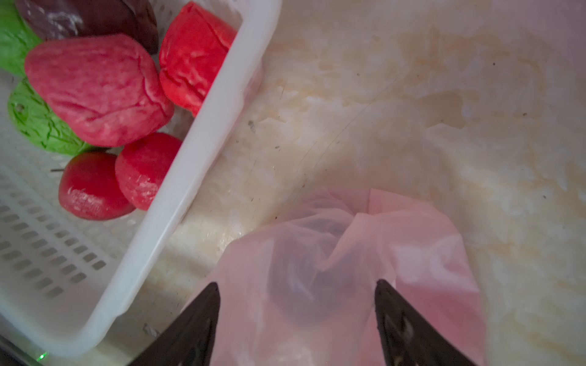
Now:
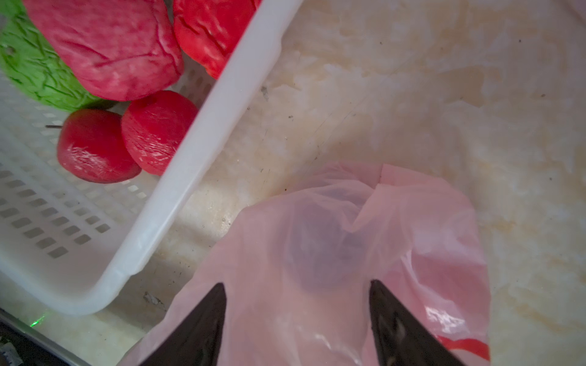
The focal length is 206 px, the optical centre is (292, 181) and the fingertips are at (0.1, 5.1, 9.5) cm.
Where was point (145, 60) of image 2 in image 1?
[133, 110]
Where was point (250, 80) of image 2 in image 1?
[220, 125]
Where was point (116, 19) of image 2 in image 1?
[106, 79]
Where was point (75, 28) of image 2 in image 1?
[69, 90]
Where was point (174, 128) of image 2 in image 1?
[162, 168]
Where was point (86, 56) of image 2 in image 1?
[79, 113]
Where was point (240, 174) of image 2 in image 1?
[231, 204]
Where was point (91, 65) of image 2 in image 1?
[84, 120]
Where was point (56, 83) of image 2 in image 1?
[59, 132]
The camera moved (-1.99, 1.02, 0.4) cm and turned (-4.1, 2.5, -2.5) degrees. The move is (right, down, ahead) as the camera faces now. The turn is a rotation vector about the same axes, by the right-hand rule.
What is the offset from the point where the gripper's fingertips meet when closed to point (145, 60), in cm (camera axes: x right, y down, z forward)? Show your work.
Same point in image 1: (133, 110)
Lens distortion: small
With the camera's turn undone = (133, 110) rotated by (4.1, -2.5, 2.5) degrees = (117, 82)
Shift in x = 117 − 145 = -28 px
Pixels from centre = 117 − 292 = -175 px
Depth = (focal length × move right − pixels from centre × move ahead) / shift = (206 × (-1.99) − (-175) × 0.4) / (-28) = (-409.94 − (-70)) / (-28) = -339.94 / (-28) = 12.1 cm
Right of the camera ≈ -8.7 cm
Down from the camera ≈ -6.7 cm
Offset = (right, down, depth) − fingertips = (-8.7, -6.7, 12.1) − (0.1, 5.1, 9.5) = (-8.8, -11.8, 2.6) cm
Between the fingers? no
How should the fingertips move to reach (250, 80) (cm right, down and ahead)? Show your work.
Same point in image 1: (220, 125)
Lens distortion: small
With the camera's turn undone = (220, 125) rotated by (4.1, -2.5, 2.5) degrees = (211, 104)
Shift in x = 211 − 250 = -39 px
Pixels from centre = 211 − 292 = -81 px
Depth = (focal length × move right − pixels from centre × move ahead) / shift = (206 × (-1.99) − (-81) × 0.4) / (-39) = (-409.94 − (-32.4)) / (-39) = -377.54 / (-39) = 9.7 cm
Right of the camera ≈ -2.0 cm
Down from the camera ≈ -4.5 cm
Offset = (right, down, depth) − fingertips = (-2.0, -4.5, 9.7) − (0.1, 5.1, 9.5) = (-2.1, -9.6, 0.2) cm
Between the fingers? no
